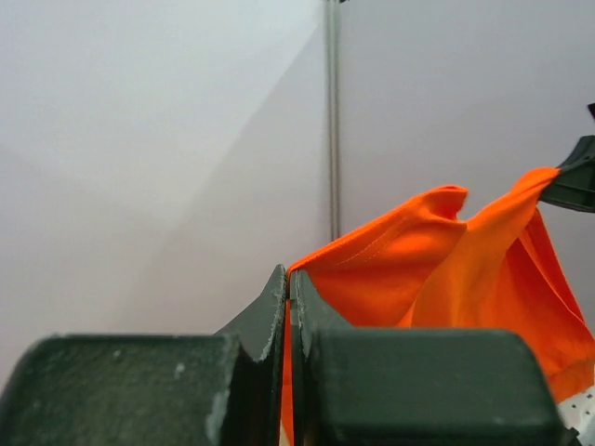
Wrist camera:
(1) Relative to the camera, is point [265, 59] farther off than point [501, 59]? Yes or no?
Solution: yes
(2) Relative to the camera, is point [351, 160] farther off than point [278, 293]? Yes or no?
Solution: yes
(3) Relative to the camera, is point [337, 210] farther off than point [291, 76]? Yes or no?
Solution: yes
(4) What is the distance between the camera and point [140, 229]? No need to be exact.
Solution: approximately 85 cm
